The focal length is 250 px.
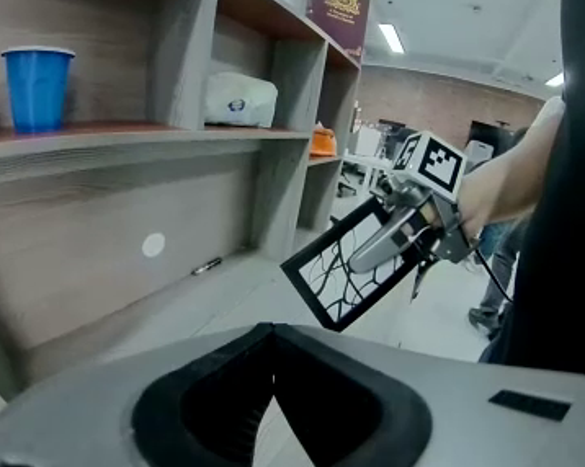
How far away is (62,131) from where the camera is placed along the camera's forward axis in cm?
16.6

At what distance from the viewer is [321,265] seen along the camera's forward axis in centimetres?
30.4

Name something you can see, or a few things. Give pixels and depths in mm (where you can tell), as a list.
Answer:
- table (190, 314): 452 mm
- blue cup (38, 88)

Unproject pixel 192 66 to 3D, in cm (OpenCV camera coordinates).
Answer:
(-12.0, -20.2, 24.2)

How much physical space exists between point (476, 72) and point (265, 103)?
18.035 feet

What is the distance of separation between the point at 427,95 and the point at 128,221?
550.5 centimetres

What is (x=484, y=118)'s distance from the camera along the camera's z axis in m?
3.792

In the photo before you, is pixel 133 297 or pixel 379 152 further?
pixel 379 152

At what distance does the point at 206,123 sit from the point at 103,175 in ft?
0.585

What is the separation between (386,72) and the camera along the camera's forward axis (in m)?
4.336

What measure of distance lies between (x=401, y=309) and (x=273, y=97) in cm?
55.4

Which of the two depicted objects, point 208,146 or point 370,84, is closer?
point 208,146

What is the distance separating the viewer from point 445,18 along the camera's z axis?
2.446m

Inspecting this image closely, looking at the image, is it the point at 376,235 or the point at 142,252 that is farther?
the point at 142,252

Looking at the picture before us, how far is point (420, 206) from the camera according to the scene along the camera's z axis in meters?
0.277

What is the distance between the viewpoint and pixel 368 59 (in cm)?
438.1

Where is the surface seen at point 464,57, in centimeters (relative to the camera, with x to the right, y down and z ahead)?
(327.4, -309.7, 341.1)

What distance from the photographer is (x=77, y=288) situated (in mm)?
321
